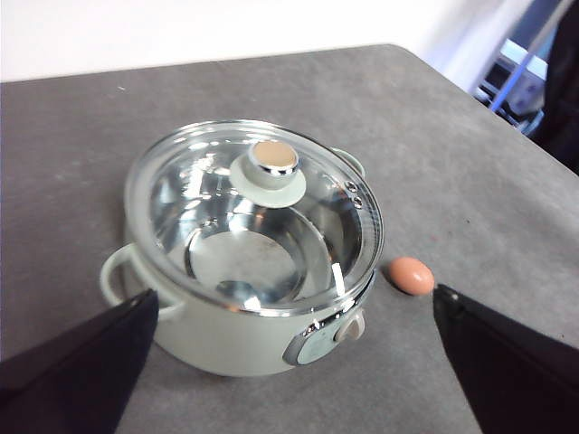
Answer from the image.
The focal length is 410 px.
Q: Is the spot at [442, 245] less than 1000 mm out from the lens? (yes/no)
A: Yes
Q: Find the depth of the pot @ [243, 317]. Tell me briefly.
A: The camera sees the pot @ [243, 317] at a depth of 311 mm.
Q: Estimate how far the egg @ [412, 275] lies from the pot @ [243, 317] in the physical scene. Tell me briefly.
A: Going straight from the pot @ [243, 317] to the egg @ [412, 275] covers 276 mm.
Q: From the camera, how far is the spot at [147, 70]? Tell me briefly.
A: Measured from the camera, the spot at [147, 70] is 725 mm away.
Q: Check: the egg @ [412, 275] nearer than 300 mm to camera? (yes/no)
A: No
Q: What's the distance between the spot at [147, 70] and the spot at [396, 48]? Tell me briefly.
A: The distance of the spot at [147, 70] from the spot at [396, 48] is about 651 mm.
Q: Between the spot at [442, 245] and the spot at [137, 108], what's the distance? Tell me briefly.
A: The straight-line distance between the spot at [442, 245] and the spot at [137, 108] is 513 mm.
